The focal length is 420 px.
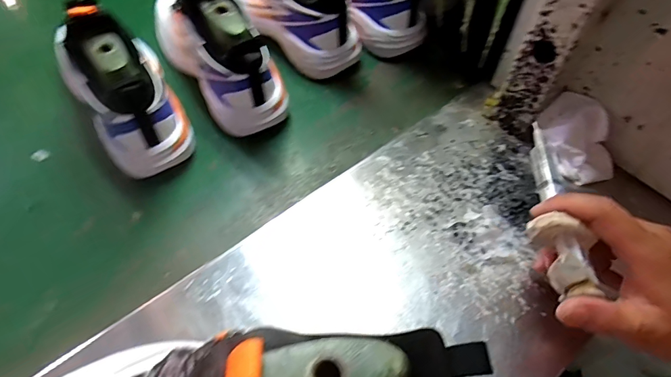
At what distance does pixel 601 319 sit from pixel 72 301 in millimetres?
399

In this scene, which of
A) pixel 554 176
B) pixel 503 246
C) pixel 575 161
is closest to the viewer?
pixel 554 176

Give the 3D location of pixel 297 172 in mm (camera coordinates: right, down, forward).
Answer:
(-39, -17, 441)

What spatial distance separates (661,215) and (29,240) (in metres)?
0.587

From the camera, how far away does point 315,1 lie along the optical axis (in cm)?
45.8

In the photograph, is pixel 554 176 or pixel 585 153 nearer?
pixel 554 176

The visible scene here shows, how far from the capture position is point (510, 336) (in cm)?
31.5

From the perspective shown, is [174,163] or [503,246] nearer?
[503,246]

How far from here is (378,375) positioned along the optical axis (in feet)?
0.618

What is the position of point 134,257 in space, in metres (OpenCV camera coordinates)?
(-0.184, 0.063, 0.387)

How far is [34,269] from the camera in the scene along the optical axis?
14.76 inches

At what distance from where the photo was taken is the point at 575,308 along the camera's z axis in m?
0.249

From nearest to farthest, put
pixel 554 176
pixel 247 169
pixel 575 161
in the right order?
pixel 554 176 < pixel 575 161 < pixel 247 169

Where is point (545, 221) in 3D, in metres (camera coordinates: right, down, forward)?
(0.137, 0.021, 0.275)

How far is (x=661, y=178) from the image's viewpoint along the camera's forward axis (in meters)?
0.381

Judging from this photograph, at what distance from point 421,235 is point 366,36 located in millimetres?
287

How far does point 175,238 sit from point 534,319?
0.317m

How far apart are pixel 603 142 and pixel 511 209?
11.6 centimetres

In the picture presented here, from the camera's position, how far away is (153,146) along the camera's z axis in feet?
1.329

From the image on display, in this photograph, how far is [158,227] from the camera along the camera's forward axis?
404mm

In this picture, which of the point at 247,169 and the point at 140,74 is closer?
the point at 140,74

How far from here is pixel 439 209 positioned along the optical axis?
1.236ft

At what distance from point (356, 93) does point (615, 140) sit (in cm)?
27.3
